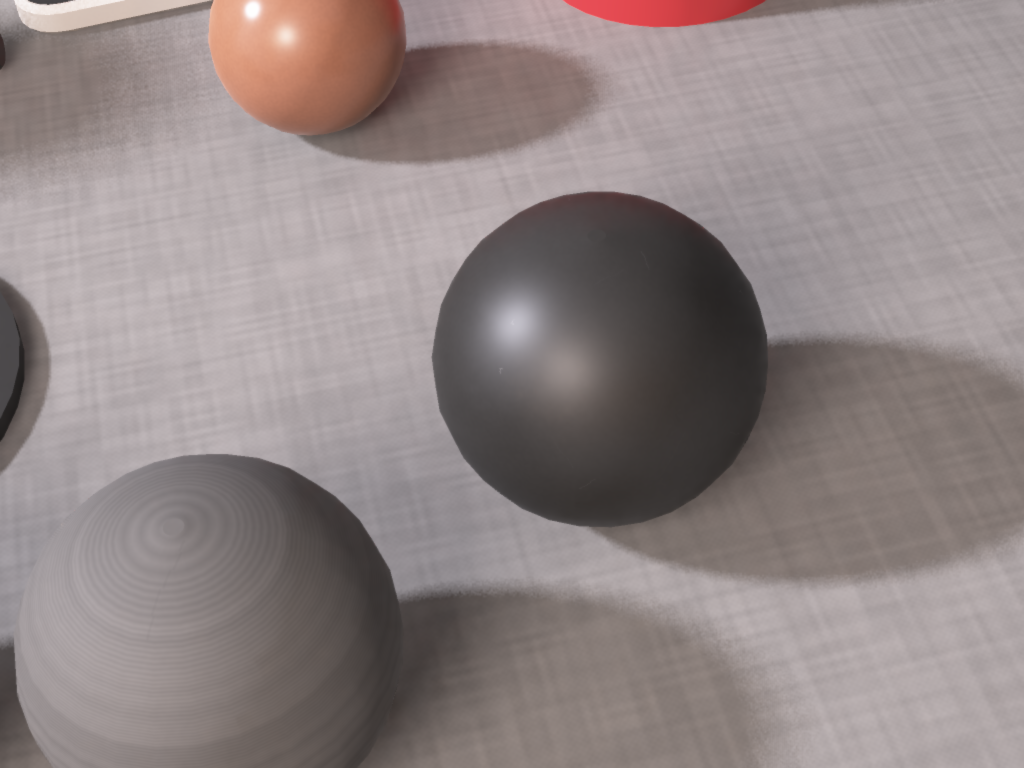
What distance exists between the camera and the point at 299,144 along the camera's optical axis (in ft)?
1.218

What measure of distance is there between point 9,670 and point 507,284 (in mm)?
107

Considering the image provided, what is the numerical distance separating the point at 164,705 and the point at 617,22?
230 millimetres

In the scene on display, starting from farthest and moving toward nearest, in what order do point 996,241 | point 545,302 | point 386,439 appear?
1. point 996,241
2. point 386,439
3. point 545,302

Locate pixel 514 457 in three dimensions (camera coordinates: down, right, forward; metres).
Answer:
(0.012, 0.000, 0.264)

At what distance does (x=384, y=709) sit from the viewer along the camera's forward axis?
0.790 feet

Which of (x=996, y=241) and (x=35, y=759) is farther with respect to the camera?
(x=996, y=241)

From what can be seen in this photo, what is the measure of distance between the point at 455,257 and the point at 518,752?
0.117m

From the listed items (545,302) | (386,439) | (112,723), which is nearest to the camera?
(112,723)

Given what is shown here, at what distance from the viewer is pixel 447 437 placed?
0.310m

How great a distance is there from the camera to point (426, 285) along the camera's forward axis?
0.338m

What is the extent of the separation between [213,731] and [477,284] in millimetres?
84

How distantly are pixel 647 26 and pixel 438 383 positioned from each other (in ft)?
0.501

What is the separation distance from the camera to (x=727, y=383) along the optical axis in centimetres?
26.2

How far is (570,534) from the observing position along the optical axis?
29.3 centimetres

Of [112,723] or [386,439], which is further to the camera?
[386,439]

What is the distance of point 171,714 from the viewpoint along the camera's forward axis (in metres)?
0.220

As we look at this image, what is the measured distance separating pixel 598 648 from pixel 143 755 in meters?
0.084

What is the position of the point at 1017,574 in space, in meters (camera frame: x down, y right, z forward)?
(0.032, 0.086, 0.283)

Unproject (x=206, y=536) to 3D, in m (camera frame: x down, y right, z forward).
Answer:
(0.021, -0.041, 0.226)

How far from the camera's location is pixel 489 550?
292mm

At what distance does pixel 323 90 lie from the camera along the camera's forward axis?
1.140 feet
